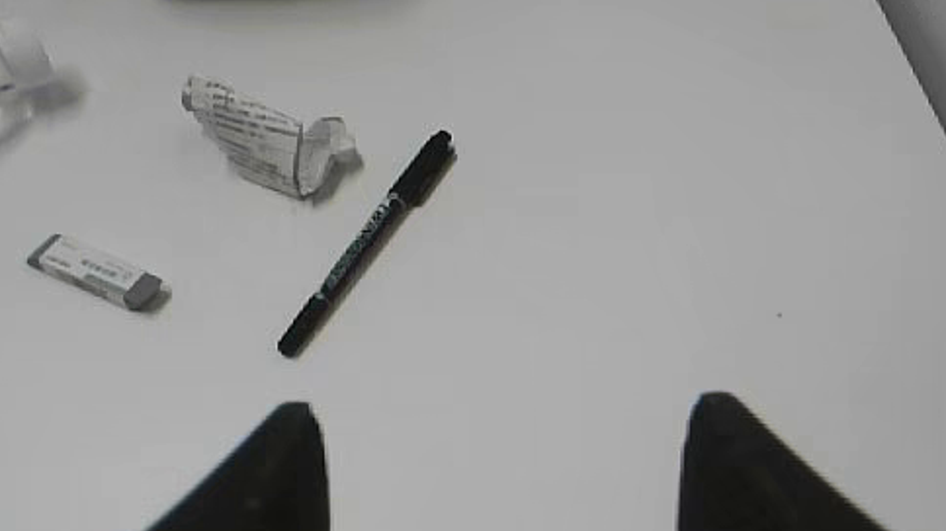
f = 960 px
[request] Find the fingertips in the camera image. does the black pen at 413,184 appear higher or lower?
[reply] higher
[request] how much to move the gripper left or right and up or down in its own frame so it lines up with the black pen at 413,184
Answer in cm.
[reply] left: 3.9 cm, down: 7.1 cm
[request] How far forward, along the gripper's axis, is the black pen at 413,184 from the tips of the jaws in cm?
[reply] 31.9 cm
